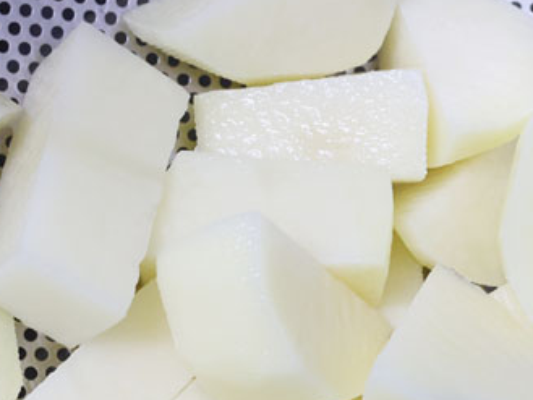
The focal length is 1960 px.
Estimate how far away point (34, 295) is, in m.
0.331
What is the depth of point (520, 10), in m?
0.364
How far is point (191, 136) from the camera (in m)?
0.367
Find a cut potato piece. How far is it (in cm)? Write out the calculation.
Pixel: (80, 188)
Endpoints: (44, 331), (119, 46)
Apparent size = √((119 - 44)² + (331 - 46)²) = 295 px
True size ≈ 5.1 cm
Distance = focal length × true size / apparent size = 1960 × 5.1 / 295 = 33.9 cm
